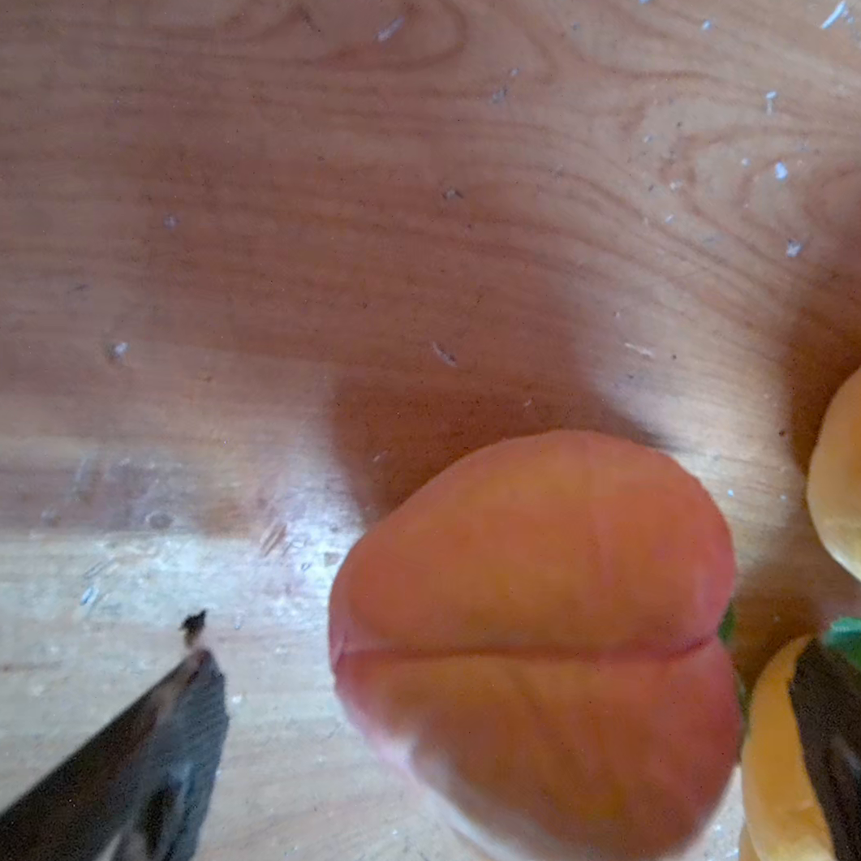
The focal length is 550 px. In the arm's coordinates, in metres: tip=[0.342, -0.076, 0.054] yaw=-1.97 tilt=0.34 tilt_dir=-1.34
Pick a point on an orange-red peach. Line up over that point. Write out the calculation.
Orange-red peach: pixel (534, 639)
Going straight down, the gripper lands at: (491, 678)
Offset right in the image ≈ 0.001 m
Offset up in the image ≈ 0.021 m
Image right, in the arm's axes = (cos(yaw), sin(yaw)) = (cos(-1.97), sin(-1.97)) = (-0.389, -0.921)
Image up, in the arm's axes = (-sin(yaw), cos(yaw)) = (0.921, -0.389)
Move = offset right · image right + offset up · image up = 0.001 · (-0.389, -0.921) + 0.021 · (0.921, -0.389) = (0.019, -0.009) m
New position = tip + move = (0.342, -0.076) + (0.019, -0.009) = (0.361, -0.085) m
Distance to move = √(0.019² + (-0.009)²) = 0.021 m
Lined up to begin with (within 0.02 m)? 0.021 ≥ 0.02, so no
